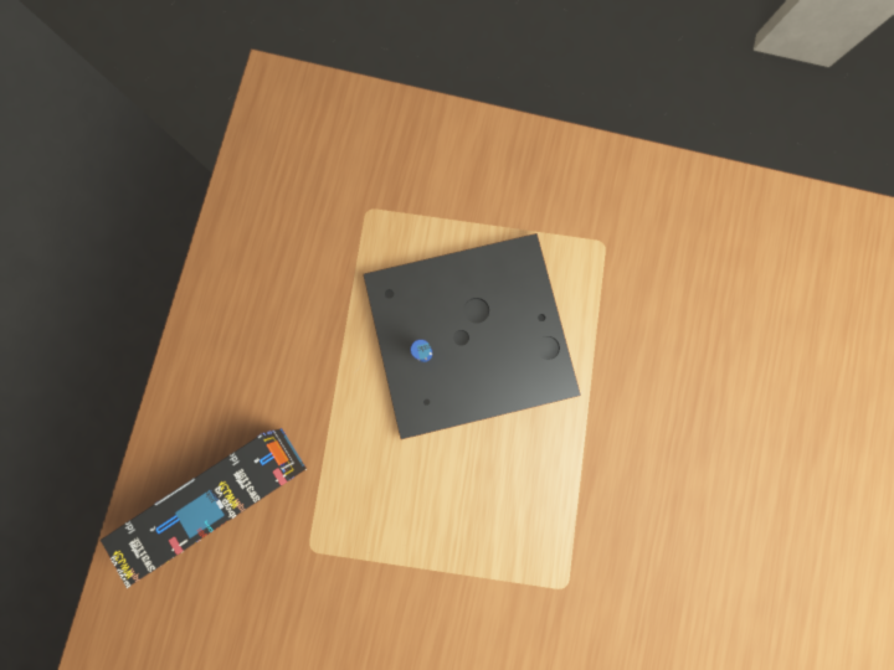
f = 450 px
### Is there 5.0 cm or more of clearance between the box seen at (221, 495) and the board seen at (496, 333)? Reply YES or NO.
YES.

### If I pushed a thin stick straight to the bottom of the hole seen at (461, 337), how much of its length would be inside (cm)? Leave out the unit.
0.7

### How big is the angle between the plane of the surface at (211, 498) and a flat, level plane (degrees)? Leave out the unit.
0

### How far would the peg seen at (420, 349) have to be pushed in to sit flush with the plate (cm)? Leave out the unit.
4.5

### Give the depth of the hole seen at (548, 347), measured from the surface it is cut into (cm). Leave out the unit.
0.4

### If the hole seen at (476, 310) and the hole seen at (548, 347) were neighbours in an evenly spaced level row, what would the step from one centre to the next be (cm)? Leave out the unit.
6.7

